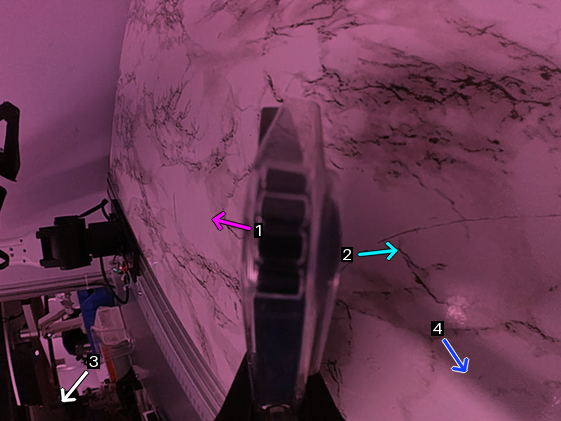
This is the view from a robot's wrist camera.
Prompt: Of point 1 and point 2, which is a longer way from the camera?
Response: point 1

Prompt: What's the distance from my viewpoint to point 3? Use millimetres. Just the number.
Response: 2245

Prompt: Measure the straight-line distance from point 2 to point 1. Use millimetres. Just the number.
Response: 140

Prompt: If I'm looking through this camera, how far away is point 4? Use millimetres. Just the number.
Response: 83

